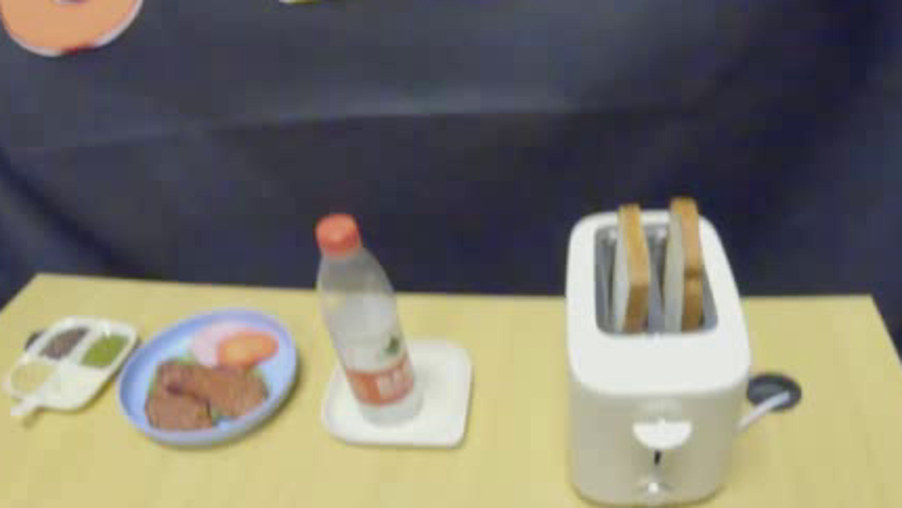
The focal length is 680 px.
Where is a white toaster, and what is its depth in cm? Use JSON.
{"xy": [661, 381], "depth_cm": 40.5}
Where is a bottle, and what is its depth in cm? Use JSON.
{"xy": [355, 286], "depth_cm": 50.7}
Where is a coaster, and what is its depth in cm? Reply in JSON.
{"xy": [439, 360], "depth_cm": 66.5}
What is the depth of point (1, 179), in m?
0.874
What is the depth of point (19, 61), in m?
0.761
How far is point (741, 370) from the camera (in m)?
0.404
